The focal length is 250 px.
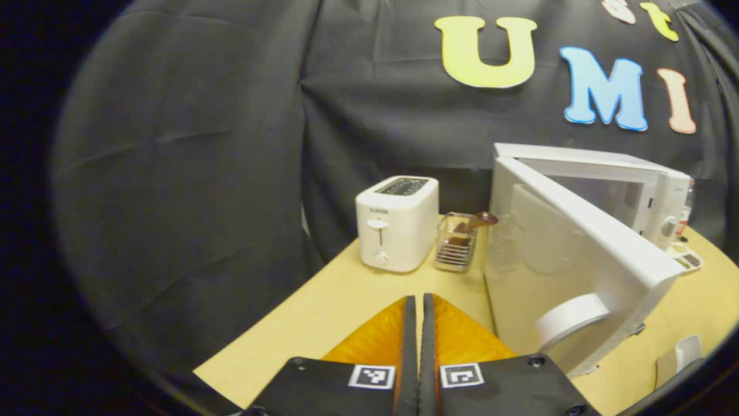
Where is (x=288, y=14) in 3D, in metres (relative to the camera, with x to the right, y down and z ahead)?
(-0.355, -0.776, 0.601)

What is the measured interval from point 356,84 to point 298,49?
296mm

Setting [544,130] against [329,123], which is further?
[329,123]

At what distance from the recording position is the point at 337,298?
42.9 cm

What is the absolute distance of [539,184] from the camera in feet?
0.650

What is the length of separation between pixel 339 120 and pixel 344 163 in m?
0.169

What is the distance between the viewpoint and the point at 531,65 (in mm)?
513

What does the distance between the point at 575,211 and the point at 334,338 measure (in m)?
0.363

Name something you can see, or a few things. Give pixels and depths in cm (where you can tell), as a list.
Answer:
- small wire rack (457,241)
- door (576,250): 11.4 cm
- round handle (572,316): 8.2 cm
- toaster (396,223): 44.6 cm

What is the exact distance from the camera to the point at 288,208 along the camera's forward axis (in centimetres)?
79.8

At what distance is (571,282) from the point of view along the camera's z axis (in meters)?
0.115

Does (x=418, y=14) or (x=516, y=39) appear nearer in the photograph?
(x=516, y=39)

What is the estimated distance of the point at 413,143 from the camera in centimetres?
72.3

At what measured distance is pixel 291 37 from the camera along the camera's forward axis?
2.163ft

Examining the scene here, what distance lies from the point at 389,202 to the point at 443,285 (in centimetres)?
21.0

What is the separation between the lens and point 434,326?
0.104 metres

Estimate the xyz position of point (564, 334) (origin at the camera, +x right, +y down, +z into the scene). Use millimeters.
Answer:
(90, 77, 79)
